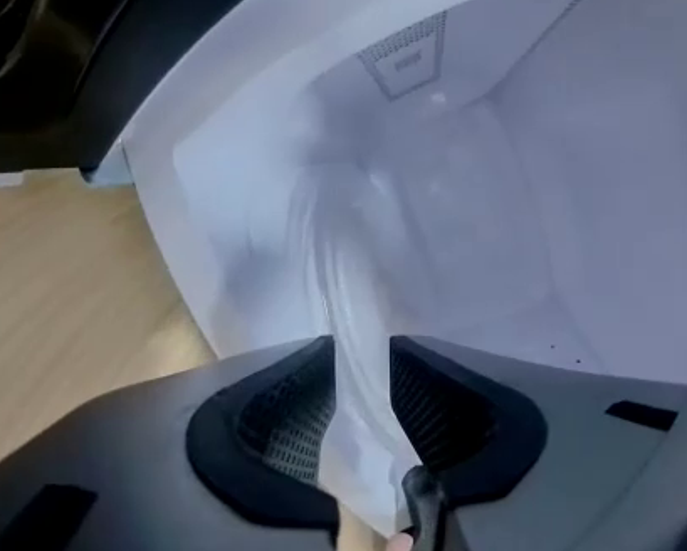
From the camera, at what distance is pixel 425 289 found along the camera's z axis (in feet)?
1.151

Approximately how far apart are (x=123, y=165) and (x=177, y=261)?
0.155 ft

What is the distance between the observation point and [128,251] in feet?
0.294

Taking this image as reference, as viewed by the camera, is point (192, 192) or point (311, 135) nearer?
point (192, 192)

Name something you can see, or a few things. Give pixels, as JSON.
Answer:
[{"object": "turntable plate", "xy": [351, 272]}]

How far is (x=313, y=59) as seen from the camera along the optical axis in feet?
0.176

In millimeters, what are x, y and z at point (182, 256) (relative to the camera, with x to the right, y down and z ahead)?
(-61, -5, 89)

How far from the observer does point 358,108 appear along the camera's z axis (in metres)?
0.189

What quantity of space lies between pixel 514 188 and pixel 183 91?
32.6 cm

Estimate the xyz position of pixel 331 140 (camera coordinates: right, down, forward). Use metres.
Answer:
(-0.010, -0.106, 0.181)

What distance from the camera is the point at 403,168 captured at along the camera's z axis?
0.297 meters

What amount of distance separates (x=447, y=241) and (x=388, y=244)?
10.1 centimetres

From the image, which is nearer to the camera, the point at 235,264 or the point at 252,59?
the point at 252,59

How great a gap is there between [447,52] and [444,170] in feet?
0.527

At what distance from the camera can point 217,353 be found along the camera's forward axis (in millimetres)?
105

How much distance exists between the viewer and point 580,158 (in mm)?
144

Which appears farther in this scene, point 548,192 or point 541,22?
point 548,192

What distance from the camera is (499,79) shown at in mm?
162
